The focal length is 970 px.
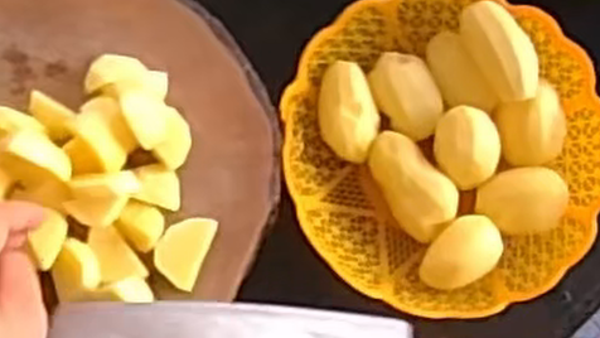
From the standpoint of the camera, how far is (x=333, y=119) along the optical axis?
0.59m

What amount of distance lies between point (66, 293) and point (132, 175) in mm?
74

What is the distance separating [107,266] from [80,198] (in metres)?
0.04

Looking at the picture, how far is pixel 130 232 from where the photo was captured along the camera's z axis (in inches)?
21.59

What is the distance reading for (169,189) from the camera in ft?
1.85

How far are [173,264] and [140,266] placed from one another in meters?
0.02

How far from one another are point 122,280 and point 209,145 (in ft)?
0.30

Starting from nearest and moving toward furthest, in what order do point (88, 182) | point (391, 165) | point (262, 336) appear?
1. point (262, 336)
2. point (88, 182)
3. point (391, 165)

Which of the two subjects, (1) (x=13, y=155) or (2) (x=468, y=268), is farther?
(2) (x=468, y=268)

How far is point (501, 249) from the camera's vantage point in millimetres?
586

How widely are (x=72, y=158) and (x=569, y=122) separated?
30.5cm

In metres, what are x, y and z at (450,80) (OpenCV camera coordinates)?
(0.096, -0.057, 0.612)

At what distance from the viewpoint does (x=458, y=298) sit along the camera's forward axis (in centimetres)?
59.1

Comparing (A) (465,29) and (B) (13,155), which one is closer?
(B) (13,155)

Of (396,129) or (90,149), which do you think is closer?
(90,149)

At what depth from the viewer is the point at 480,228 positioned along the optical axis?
58.8 cm

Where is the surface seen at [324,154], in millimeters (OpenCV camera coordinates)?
(16, -9, 617)

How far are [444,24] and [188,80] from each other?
16.8 centimetres

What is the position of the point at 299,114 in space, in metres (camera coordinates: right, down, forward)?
(0.000, -0.034, 0.603)

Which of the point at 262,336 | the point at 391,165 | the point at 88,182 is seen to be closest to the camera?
the point at 262,336

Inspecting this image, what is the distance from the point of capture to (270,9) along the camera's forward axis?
66.1 cm

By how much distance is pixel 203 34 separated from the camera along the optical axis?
57.8 centimetres

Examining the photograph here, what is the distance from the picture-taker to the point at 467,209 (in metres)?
0.60
